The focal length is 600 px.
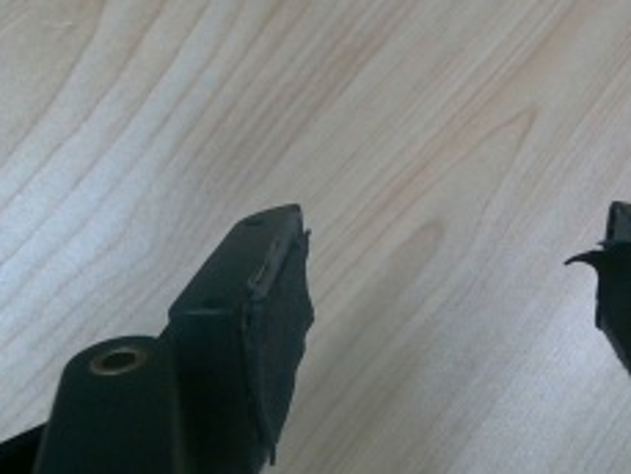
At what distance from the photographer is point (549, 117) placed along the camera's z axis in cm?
18.1

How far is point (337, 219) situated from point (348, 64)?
1.95 inches

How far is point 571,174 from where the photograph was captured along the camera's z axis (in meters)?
0.176

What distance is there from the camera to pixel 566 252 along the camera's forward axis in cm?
17.0

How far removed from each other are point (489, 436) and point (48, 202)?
0.453 ft

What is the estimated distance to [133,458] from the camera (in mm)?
62

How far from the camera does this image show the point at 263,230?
0.102 m

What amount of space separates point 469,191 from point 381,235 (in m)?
0.030

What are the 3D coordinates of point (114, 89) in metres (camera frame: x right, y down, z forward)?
(-0.057, -0.043, 0.187)

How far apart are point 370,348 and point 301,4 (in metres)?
0.109

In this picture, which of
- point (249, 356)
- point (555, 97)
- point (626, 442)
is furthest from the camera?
point (555, 97)

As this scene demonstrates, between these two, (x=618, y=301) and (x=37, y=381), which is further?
(x=37, y=381)

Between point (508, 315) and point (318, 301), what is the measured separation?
0.055m

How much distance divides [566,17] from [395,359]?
125 mm

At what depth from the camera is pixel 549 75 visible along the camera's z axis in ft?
0.604

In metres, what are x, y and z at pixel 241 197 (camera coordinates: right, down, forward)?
(-0.020, -0.011, 0.177)

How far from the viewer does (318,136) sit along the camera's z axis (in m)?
0.181

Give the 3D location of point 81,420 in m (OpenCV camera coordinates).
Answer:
(-0.024, 0.020, 0.068)

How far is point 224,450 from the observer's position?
0.082 m

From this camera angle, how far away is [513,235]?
0.564 feet

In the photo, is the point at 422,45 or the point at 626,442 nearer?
the point at 626,442

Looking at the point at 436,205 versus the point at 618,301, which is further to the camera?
the point at 436,205

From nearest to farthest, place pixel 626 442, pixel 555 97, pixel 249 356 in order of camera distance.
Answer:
pixel 249 356, pixel 626 442, pixel 555 97
